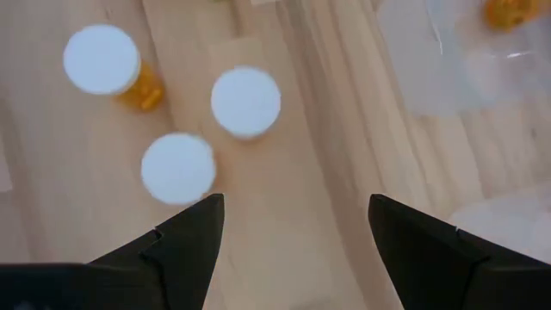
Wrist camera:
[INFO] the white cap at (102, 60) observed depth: 176 mm
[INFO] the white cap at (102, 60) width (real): 45 mm
